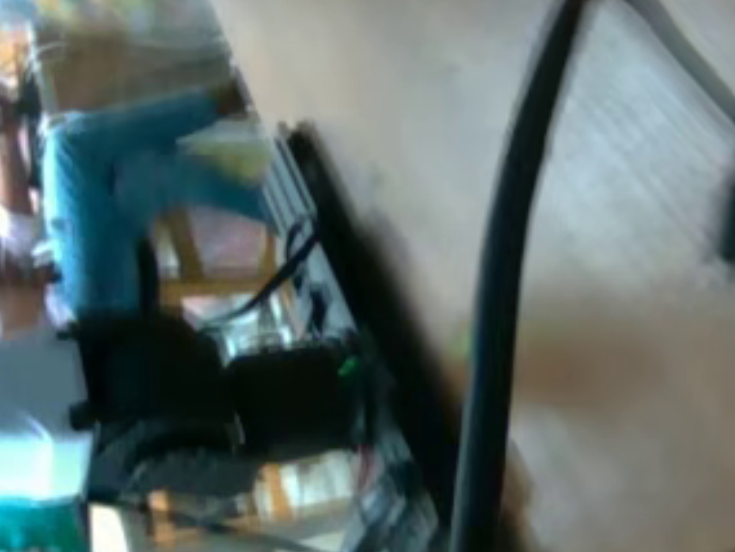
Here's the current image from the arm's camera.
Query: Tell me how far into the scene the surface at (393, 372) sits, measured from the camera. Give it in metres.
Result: 0.441
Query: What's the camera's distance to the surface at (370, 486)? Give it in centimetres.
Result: 44.3
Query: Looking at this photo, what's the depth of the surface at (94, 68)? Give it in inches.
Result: 96.1
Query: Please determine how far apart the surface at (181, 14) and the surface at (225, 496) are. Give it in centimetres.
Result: 243.6
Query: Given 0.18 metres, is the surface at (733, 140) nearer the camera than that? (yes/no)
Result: no
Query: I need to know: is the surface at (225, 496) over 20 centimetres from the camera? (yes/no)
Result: yes
